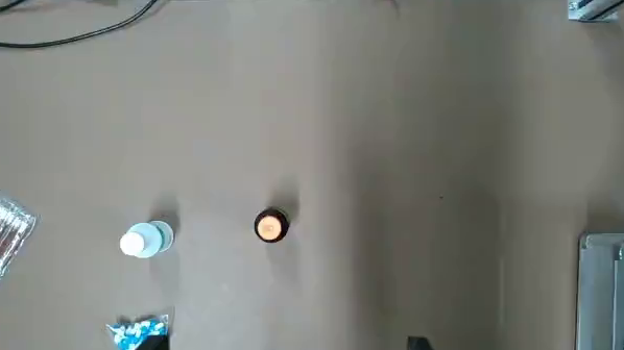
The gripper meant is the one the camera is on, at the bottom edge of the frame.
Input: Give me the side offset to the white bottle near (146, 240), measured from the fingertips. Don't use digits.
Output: Left twenty-one centimetres
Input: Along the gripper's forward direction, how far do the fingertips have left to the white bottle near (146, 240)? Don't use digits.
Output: Thirty-five centimetres
